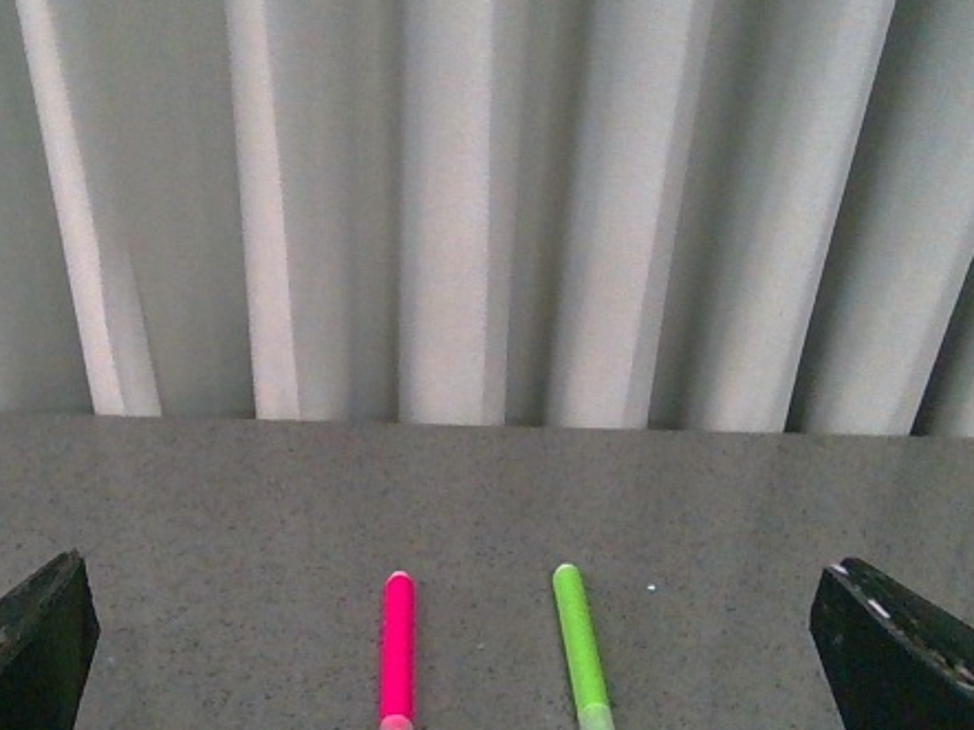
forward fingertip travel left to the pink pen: 9.7 in.
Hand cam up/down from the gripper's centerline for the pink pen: Down.
